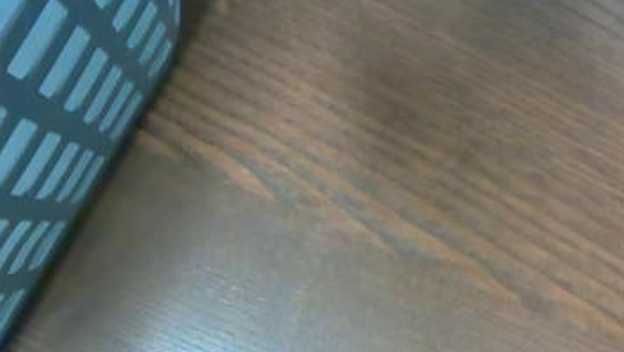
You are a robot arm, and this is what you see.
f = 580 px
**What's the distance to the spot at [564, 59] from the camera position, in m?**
0.360 m

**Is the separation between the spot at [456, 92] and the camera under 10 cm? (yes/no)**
no

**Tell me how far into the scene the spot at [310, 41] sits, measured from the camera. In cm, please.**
36.1 cm

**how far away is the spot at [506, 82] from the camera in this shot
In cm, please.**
35.7 cm

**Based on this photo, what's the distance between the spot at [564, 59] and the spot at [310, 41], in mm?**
166 mm

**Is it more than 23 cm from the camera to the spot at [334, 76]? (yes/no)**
yes

